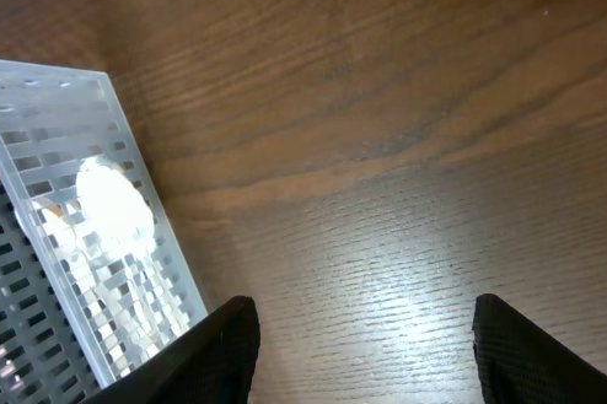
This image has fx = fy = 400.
1. Say whether the white basket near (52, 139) is less than 10 cm from the pincer tips. Format: JSON
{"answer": false}
